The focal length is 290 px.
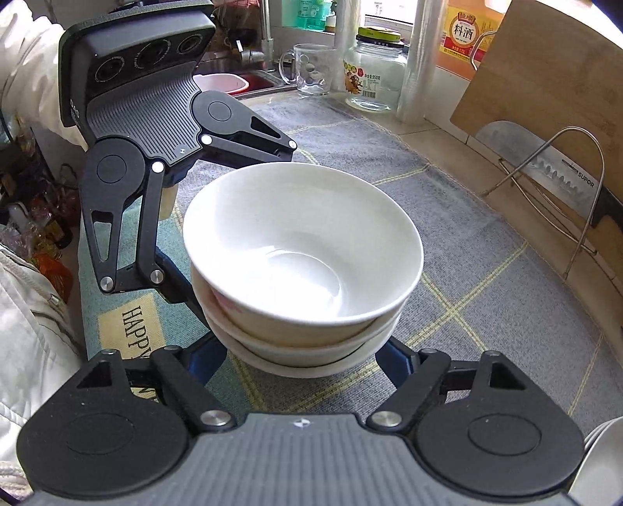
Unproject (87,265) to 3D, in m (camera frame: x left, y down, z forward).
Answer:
(0.196, -0.001, 0.213)

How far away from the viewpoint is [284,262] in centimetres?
14.6

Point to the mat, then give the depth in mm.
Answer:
[129, 331], 181 mm

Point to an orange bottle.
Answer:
(463,34)

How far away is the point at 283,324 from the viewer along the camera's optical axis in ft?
0.281

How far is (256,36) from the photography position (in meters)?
0.749

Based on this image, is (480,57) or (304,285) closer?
(304,285)

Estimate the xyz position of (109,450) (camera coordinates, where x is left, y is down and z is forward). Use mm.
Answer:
(38, 36, 39)

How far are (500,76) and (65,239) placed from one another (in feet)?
6.327

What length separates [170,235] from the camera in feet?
0.781

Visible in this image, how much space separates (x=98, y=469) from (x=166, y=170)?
15.4 centimetres

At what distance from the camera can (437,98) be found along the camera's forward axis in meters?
0.391

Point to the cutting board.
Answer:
[544,78]

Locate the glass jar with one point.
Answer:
[370,74]

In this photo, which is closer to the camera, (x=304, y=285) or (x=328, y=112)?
(x=304, y=285)

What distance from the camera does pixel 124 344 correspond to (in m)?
0.174

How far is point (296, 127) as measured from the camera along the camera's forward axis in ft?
1.212

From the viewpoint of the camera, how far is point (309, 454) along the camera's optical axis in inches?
1.74

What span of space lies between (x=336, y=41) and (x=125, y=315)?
550mm

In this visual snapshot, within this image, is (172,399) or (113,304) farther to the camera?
(113,304)

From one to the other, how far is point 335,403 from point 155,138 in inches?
7.49
